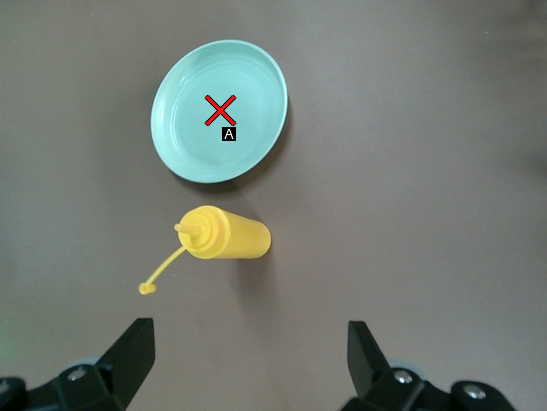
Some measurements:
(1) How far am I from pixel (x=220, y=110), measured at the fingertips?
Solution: 359 mm.
